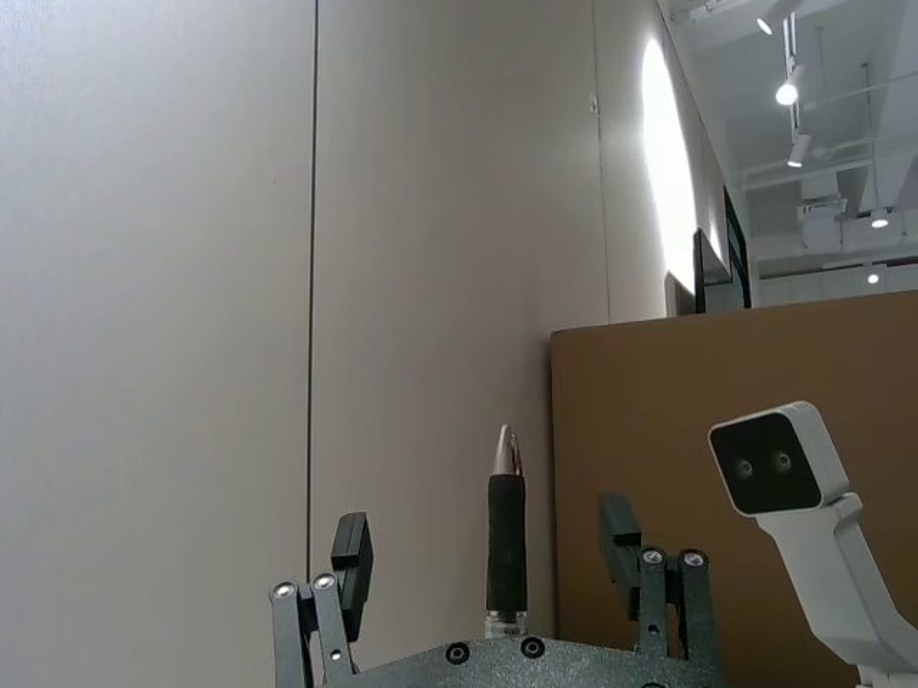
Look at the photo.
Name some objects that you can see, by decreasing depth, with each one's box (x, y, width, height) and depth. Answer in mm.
1. white track light: [871, 209, 20, 20]; 3915 mm
2. white track light: [787, 133, 25, 36]; 3360 mm
3. white track light: [775, 64, 30, 44]; 2831 mm
4. brown cardboard box: [552, 294, 366, 394]; 933 mm
5. white camera: [709, 401, 209, 287]; 238 mm

